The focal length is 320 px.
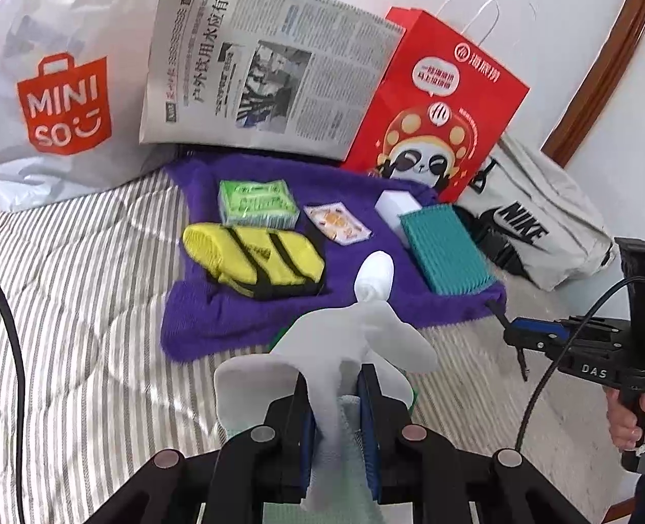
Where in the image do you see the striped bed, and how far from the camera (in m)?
[80,327], 0.178 m

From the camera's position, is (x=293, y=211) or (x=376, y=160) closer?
(x=293, y=211)

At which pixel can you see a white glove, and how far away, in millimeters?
[366,332], 119 millimeters

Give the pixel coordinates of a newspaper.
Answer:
(264, 67)

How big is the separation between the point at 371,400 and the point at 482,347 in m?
0.284

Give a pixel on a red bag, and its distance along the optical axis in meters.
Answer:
(438, 108), 0.373 meters

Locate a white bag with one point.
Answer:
(60, 77)

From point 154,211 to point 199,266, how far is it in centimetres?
12.6

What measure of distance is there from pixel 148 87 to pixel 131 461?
0.926 ft

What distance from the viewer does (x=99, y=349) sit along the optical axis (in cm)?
17.5

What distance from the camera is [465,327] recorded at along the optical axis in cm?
32.2

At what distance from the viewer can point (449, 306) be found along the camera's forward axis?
293 millimetres

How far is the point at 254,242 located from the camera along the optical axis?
0.238m

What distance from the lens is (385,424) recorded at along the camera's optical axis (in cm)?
7.6

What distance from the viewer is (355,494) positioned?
7.9 cm

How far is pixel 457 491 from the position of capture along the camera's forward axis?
1.88 inches

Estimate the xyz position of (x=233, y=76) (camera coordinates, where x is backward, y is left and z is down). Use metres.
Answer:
(-0.280, 0.095, -0.197)

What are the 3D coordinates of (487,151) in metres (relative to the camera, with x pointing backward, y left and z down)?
(-0.436, -0.263, -0.185)

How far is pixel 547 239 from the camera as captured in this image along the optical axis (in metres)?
0.436

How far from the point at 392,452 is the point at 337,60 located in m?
0.365

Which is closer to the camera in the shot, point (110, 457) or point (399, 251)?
point (110, 457)

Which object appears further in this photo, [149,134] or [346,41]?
[346,41]
